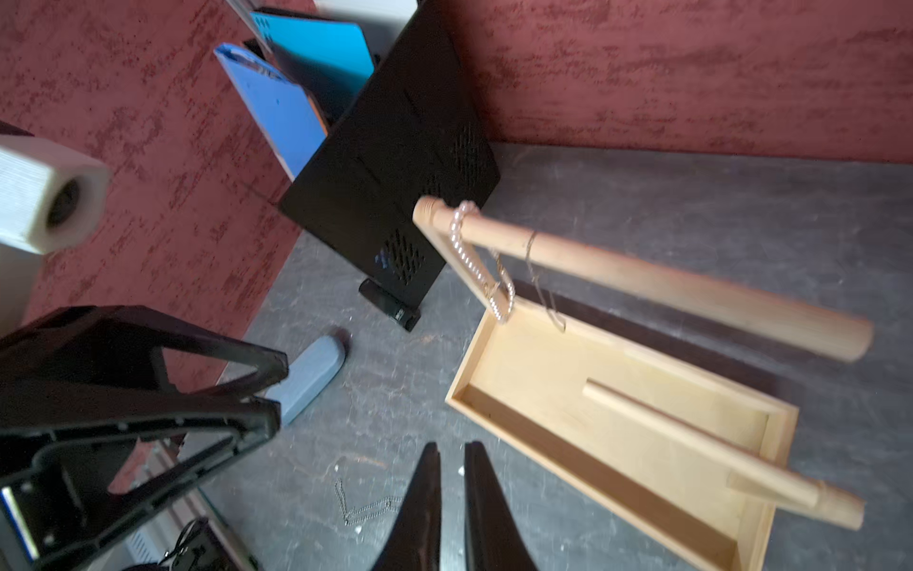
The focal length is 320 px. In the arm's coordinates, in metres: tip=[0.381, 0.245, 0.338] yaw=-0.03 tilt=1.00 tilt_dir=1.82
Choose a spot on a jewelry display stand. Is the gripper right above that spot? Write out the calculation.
Jewelry display stand: pixel (664, 460)
Going straight down, the gripper lands at: (563, 460)
Error right in the image ~ 0.098 m
Error up in the image ~ 0.001 m
Image right, in the arm's axes = (cos(yaw), sin(yaw)) = (cos(-0.03), sin(-0.03)) = (1.000, -0.030)
Image up, in the arm's axes = (-sin(yaw), cos(yaw)) = (0.030, 1.000)
Move = error right * image right + error up * image up = 0.098 * (1.000, -0.030) + 0.001 * (0.030, 1.000) = (0.098, -0.002) m
Target = tip + move = (0.381, 0.245) + (0.098, -0.002) = (0.479, 0.243) m
Distance to move = sqrt(0.098**2 + (-0.002)**2) = 0.098 m
Lined up (within 0.02 m)? 0.098 >= 0.02, so no
